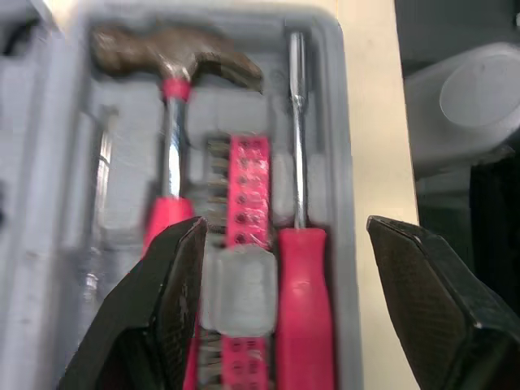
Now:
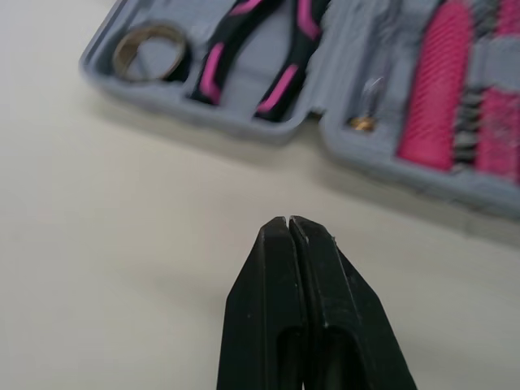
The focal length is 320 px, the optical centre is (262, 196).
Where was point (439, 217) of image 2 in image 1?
out of view
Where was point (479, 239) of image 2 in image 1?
out of view
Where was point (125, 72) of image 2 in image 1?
out of view
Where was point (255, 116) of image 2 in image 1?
out of view
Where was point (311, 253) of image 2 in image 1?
on the gripper
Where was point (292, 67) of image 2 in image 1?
out of view
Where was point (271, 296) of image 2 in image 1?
on the gripper
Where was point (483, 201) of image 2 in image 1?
out of view
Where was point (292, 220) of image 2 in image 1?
on the gripper
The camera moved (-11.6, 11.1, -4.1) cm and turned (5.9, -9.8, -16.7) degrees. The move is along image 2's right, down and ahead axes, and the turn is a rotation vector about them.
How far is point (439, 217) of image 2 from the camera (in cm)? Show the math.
Match in image 1: out of view, so can't triangulate
Depth ~ 15.0 cm
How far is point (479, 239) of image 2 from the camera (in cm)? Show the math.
Match in image 1: out of view, so can't triangulate
Depth ~ 14.7 cm
